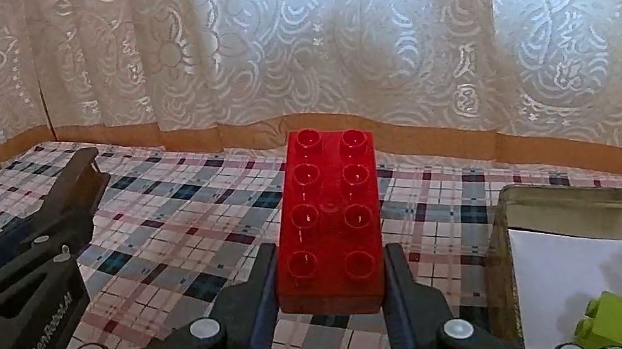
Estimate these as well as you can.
Compared with the gold tray @ (563, 211), is the red plastic brick @ (331, 239) on the right or the left in the picture?
Answer: left
Is the width of the red plastic brick @ (331, 239) under 60 mm? Yes or no?
Answer: yes
How does the red plastic brick @ (331, 239) compare with the gold tray @ (563, 211) in distance from the camera? Answer closer or farther.
Answer: closer
